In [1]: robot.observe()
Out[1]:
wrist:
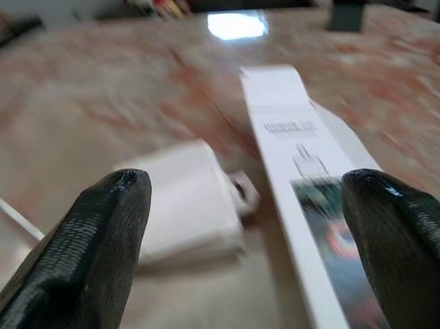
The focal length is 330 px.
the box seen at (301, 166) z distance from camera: 0.217m
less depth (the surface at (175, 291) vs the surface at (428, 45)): The surface at (175, 291)
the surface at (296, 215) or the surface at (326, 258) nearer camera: The surface at (326, 258)
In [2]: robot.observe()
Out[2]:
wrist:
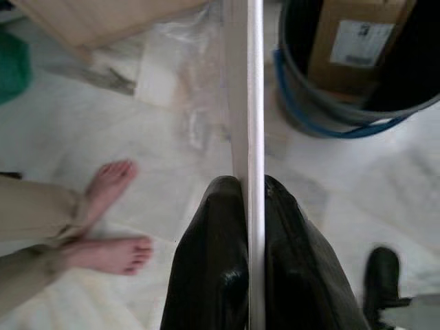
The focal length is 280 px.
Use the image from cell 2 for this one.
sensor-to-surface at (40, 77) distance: 0.856m
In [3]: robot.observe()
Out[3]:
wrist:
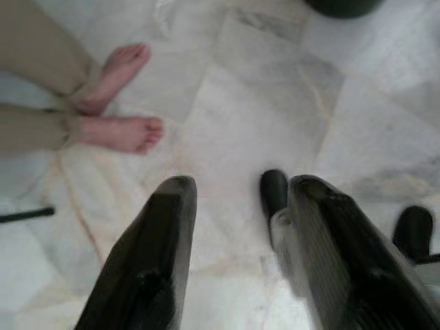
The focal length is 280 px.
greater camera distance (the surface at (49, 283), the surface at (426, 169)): The surface at (49, 283)
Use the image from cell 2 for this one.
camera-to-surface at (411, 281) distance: 0.633m
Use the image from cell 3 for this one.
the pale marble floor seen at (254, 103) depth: 0.663m
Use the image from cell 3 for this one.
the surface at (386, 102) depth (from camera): 0.632m
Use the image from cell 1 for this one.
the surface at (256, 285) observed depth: 0.192m
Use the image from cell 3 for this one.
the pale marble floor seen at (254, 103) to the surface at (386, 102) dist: 0.299m
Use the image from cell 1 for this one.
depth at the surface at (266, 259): 0.206m
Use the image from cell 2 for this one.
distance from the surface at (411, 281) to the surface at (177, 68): 0.766m
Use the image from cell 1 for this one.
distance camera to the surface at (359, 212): 0.092m
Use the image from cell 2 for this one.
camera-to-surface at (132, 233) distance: 0.694m
